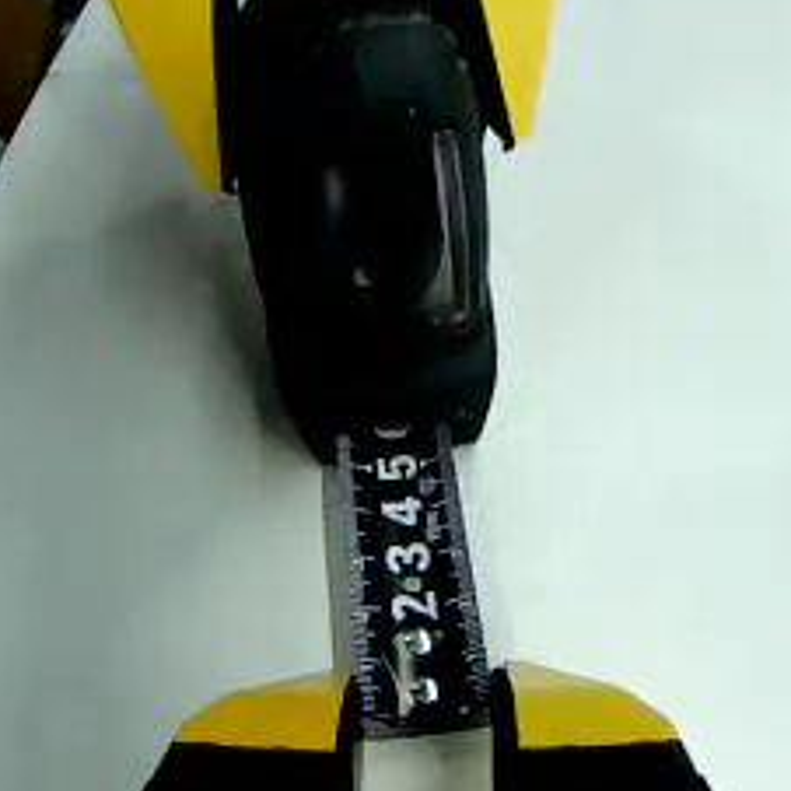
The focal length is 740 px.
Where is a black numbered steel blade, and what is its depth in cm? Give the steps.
Location: (414, 603)
Endpoints: (349, 591), (470, 571)
Size in pixels = sqrt((470 - 349)^2 + (591 - 571)^2) = 123 px
Actual size: about 2.3 cm
Distance from the camera = focal length * actual size / size in pixels = 740 * 2.3 / 123 = 13.8 cm
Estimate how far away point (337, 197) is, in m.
0.120
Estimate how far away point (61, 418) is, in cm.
17.2
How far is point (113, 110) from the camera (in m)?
0.265
